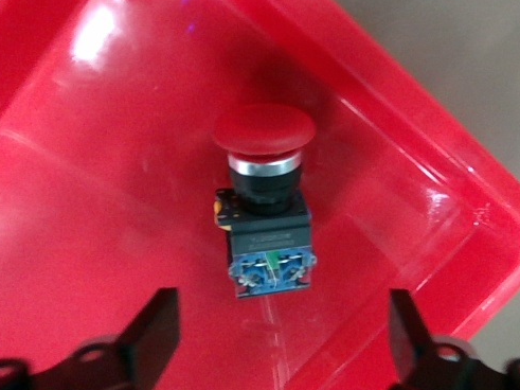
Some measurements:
Operator check: the tray at x=75, y=240 left or right of TCP?
left
In the approach direction, what's the distance between the fingertips and the tray at x=75, y=240?
around 13 millimetres
